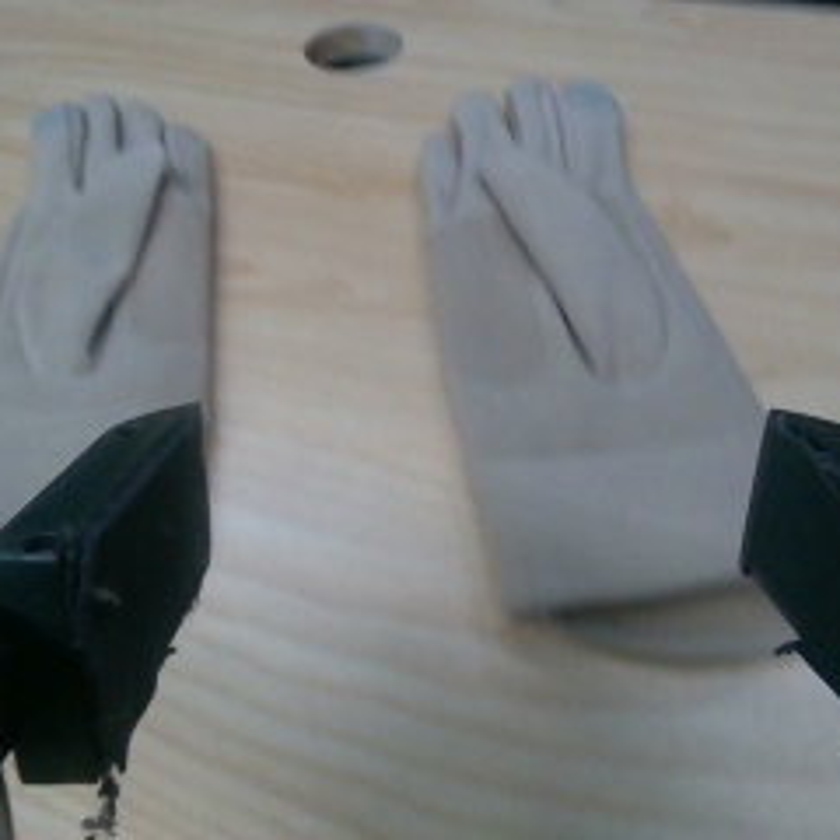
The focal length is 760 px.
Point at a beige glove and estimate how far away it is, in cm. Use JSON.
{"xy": [600, 393], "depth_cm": 22.1}
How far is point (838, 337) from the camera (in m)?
0.243
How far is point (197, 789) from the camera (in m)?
0.173
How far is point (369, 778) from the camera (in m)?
0.172
